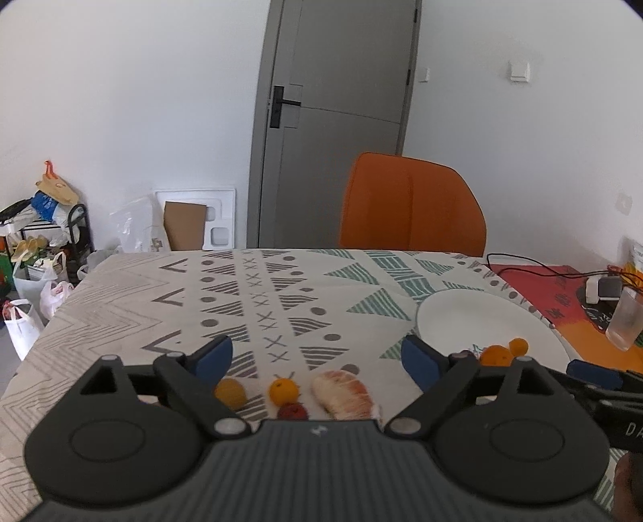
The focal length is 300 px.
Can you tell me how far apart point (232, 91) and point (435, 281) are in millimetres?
1419

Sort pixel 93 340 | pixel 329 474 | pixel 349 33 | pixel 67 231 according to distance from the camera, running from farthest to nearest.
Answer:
pixel 349 33, pixel 67 231, pixel 93 340, pixel 329 474

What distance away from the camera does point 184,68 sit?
3.847 ft

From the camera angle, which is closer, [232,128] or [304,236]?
[232,128]

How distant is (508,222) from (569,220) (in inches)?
11.24

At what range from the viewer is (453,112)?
3.928 feet

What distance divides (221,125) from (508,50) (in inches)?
55.96

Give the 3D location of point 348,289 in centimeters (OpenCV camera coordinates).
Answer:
(4.0, 2.8, 40.3)

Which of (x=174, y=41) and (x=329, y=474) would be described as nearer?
(x=329, y=474)

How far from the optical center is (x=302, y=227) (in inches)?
68.74

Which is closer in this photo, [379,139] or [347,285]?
[347,285]

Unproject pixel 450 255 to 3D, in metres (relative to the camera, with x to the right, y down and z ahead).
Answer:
(0.266, -0.026, 0.566)

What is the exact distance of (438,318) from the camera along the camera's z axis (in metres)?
0.327

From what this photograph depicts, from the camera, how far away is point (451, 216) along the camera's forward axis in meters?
0.816

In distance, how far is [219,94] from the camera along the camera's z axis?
1297 millimetres

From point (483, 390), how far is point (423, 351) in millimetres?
37

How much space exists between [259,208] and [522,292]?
4.668 ft

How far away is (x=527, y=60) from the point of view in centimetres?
71.2

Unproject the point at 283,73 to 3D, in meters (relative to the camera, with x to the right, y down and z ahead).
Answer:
(-0.189, -1.027, 1.319)

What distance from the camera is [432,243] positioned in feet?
2.724

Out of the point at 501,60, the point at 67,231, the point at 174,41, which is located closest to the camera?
the point at 501,60

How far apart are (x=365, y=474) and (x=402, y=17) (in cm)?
202.6

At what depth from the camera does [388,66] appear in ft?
4.638
